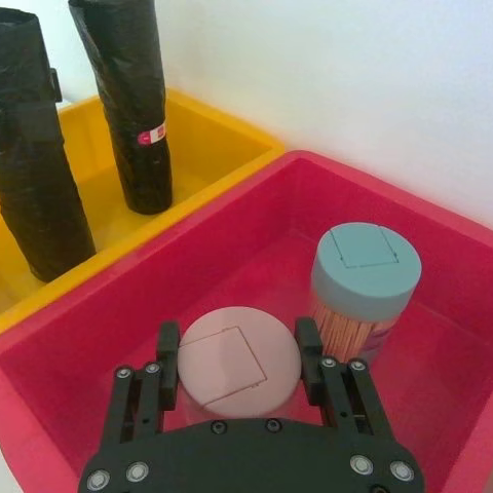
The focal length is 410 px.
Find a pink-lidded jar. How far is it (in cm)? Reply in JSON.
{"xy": [224, 368], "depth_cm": 14.8}
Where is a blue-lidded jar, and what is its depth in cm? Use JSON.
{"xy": [365, 276], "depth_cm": 18.0}
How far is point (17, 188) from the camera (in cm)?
22.0
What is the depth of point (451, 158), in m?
0.23
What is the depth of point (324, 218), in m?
0.28
